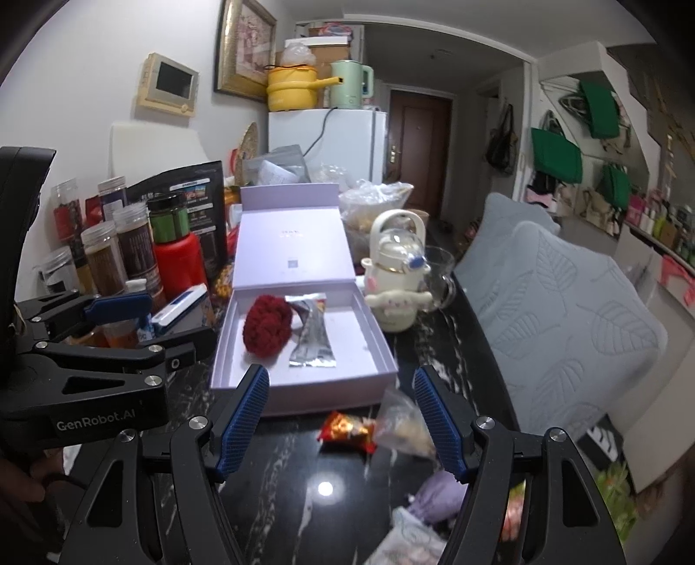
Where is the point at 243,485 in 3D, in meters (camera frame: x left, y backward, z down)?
(0.105, -0.220, 0.202)

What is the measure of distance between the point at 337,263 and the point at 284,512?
0.413 meters

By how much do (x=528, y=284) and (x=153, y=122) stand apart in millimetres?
964

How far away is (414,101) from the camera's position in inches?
117.36

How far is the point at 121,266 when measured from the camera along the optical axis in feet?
0.959

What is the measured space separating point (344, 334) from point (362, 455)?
21.2 centimetres

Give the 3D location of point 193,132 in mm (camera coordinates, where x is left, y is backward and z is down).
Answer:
(451, -606, -498)

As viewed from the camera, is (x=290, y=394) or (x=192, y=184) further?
(x=192, y=184)

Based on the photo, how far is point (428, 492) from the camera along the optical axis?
0.631ft

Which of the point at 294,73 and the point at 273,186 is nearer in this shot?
the point at 273,186

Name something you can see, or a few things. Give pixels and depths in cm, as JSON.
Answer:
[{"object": "red snack packet", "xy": [348, 428], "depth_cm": 26.4}]

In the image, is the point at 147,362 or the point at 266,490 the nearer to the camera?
the point at 147,362

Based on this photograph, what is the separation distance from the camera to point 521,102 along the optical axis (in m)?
1.288

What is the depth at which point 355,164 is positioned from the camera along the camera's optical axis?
3.444 ft

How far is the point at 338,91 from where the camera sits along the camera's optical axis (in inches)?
35.44

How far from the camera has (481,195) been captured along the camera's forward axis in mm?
2458

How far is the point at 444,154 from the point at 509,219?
3.242 meters

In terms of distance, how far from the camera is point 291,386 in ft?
0.926
